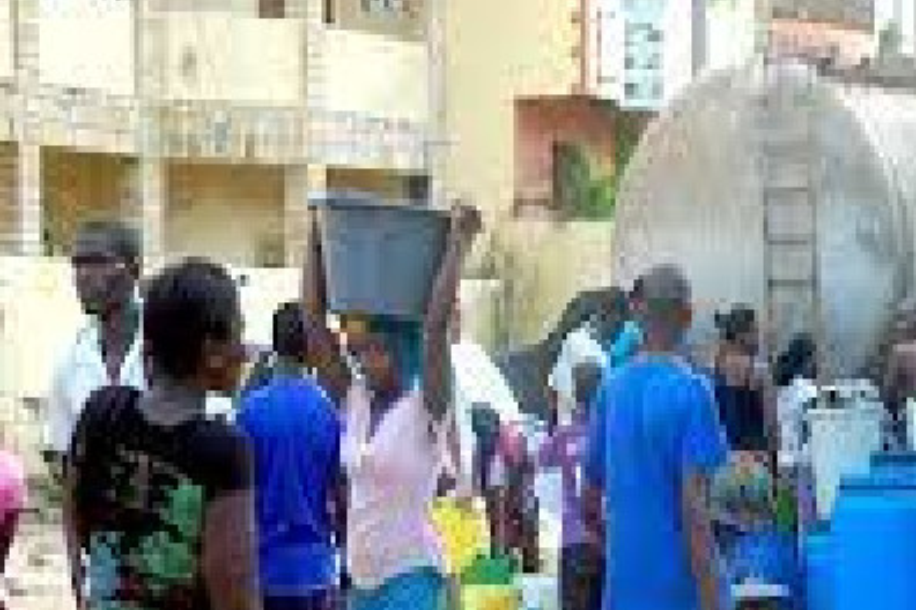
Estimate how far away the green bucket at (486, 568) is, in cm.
1293.4
